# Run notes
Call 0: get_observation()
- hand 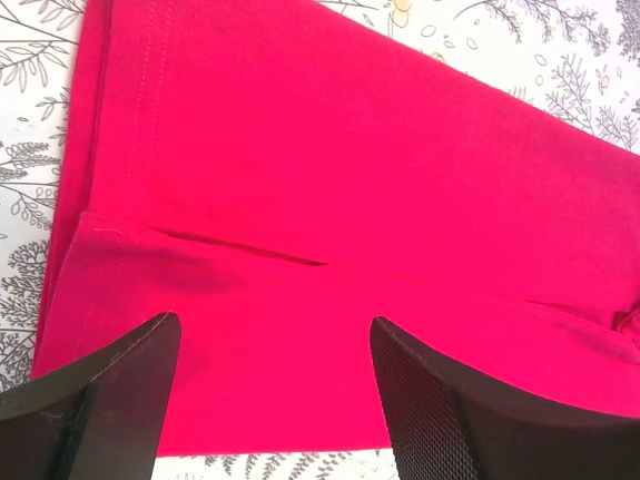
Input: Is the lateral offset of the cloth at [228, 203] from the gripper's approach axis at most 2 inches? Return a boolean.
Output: true
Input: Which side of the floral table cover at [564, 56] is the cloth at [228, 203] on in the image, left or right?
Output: left
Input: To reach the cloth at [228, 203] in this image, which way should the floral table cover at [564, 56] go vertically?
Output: down
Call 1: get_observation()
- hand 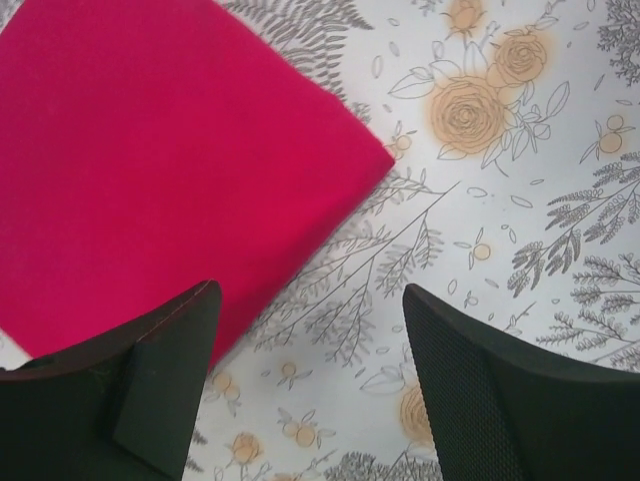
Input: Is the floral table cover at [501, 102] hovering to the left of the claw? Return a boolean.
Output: false
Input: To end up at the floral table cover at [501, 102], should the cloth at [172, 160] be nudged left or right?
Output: right
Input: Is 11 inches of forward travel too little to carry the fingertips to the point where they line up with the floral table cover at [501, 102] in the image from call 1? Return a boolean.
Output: false
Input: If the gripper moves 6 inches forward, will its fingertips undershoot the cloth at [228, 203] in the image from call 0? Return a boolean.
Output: false
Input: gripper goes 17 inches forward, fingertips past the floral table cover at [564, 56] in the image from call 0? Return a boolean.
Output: true
